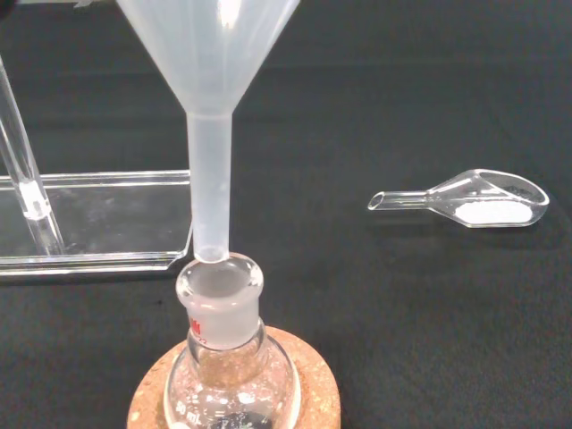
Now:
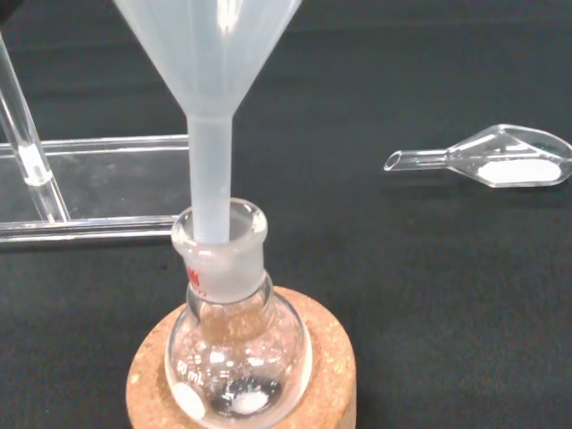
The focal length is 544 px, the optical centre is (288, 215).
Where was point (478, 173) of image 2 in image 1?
[455, 214]
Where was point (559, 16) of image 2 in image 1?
[535, 57]
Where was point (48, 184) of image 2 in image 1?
[47, 218]
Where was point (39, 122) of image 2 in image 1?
[38, 155]
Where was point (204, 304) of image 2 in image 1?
[202, 349]
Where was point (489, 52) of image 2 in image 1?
[468, 92]
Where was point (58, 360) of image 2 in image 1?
[58, 394]
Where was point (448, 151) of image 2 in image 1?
[427, 193]
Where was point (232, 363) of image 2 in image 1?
[226, 401]
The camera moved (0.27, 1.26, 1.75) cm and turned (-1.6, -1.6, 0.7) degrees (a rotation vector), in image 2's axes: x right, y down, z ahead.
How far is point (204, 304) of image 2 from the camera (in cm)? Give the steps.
Same point in image 1: (202, 349)
Lens distortion: small
Without the rotation = (202, 349) rotated by (1.6, 1.6, -0.7) degrees = (220, 333)
Disparity in y = 333 - 304 = 29 px
Pixels from centre = 333 - 215 = 118 px
Depth = (focal length · move down - pixels from centre · move ahead) / disparity = (544 · 1.26 - 118 · 1.75) / 29 = (685.44 - 206.5) / 29 = 478.94 / 29 = 16.5 cm
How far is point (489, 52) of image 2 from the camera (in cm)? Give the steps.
Same point in image 1: (468, 92)
Lens distortion: small
Without the rotation = (468, 92) rotated by (1.6, 1.6, -0.7) degrees = (485, 72)
Disparity in y = 72 - 52 = 20 px
Pixels from centre = 72 - 215 = -143 px
Depth = (focal length · move down - pixels from centre · move ahead) / disparity = (544 · 1.26 - (-143) · 1.75) / 20 = (685.44 - (-250.25)) / 20 = 935.69 / 20 = 46.8 cm
